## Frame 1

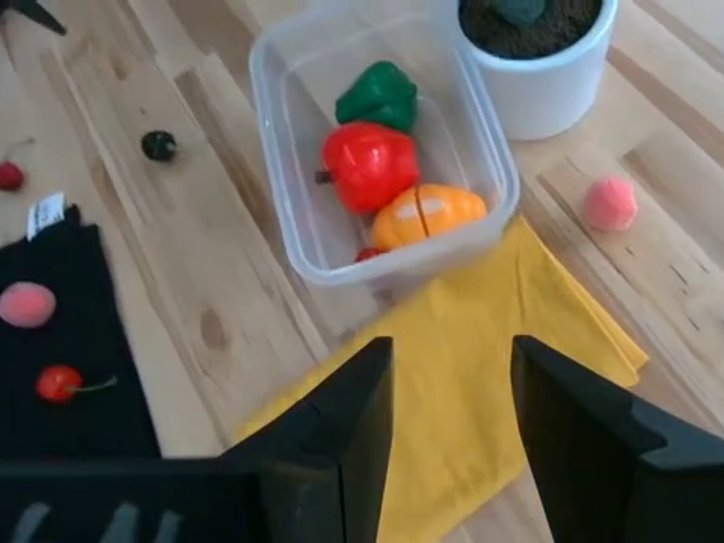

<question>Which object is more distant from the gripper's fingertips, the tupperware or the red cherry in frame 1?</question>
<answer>the red cherry</answer>
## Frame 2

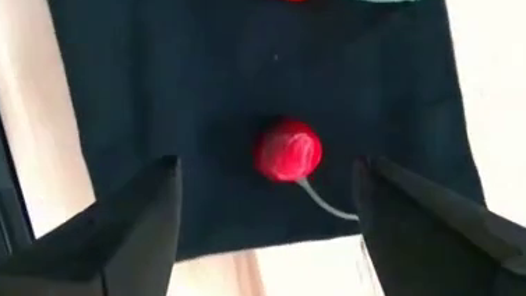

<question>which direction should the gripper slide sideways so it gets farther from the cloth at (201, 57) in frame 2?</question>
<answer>right</answer>
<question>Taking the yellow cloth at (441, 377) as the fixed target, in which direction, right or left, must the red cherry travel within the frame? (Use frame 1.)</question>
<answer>right</answer>
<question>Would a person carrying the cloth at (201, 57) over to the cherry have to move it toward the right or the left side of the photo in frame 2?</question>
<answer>right</answer>
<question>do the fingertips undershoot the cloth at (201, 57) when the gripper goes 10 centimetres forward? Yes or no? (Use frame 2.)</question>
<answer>no</answer>
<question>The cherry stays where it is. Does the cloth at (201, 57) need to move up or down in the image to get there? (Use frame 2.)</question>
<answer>down</answer>
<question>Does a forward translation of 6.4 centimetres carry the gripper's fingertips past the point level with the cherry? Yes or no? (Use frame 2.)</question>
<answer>yes</answer>
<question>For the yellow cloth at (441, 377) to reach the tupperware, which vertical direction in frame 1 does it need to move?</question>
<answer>up</answer>
